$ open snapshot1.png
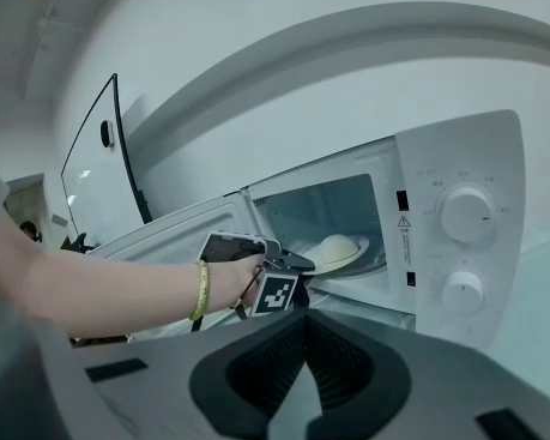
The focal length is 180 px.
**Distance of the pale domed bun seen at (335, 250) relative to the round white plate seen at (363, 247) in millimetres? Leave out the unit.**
63

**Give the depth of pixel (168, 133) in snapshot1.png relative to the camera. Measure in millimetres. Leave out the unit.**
856

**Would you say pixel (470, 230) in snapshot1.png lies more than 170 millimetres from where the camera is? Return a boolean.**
false

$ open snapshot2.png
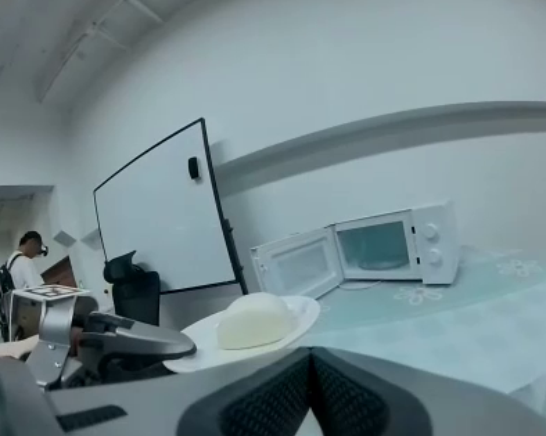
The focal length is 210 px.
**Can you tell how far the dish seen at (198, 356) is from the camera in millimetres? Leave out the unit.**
182

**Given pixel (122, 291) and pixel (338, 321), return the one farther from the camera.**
pixel (122, 291)

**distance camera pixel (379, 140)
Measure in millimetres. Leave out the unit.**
1053

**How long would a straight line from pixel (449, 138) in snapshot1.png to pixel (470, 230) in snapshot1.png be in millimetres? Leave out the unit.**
70

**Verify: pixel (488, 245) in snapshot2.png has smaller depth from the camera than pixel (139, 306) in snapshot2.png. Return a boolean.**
true

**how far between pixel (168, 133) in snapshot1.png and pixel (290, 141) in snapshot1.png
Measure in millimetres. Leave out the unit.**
672

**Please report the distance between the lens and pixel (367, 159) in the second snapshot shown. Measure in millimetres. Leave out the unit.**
1079

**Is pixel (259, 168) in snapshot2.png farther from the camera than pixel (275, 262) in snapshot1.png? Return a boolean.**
true

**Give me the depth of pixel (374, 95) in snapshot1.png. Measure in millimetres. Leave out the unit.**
508

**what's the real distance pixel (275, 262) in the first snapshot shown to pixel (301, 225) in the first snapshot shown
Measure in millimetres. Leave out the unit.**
292

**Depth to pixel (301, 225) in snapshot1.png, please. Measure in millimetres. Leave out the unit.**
515

